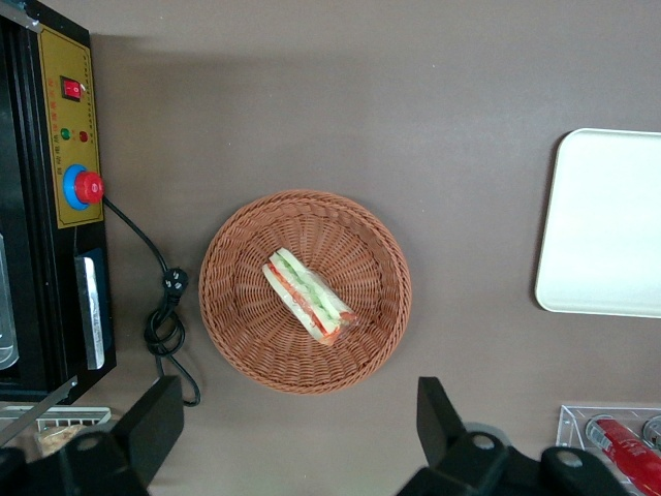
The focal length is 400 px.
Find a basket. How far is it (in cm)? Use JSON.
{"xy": [232, 310], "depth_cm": 59.4}
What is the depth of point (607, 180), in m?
0.564
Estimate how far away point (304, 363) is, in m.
0.606
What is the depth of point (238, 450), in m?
0.662
